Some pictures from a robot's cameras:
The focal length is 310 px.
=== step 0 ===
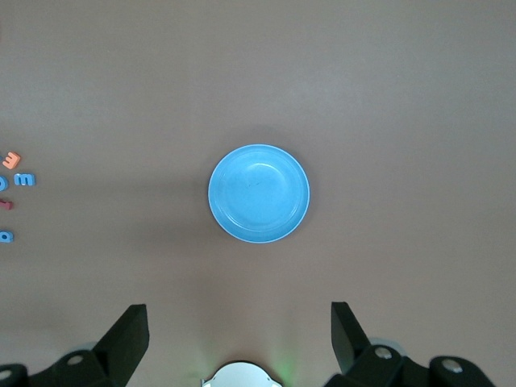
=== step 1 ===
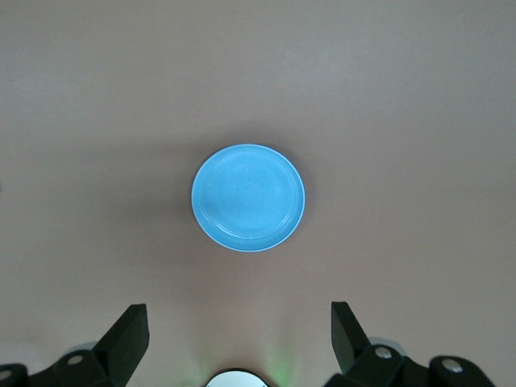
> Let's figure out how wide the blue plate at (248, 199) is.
approx. 199 millimetres
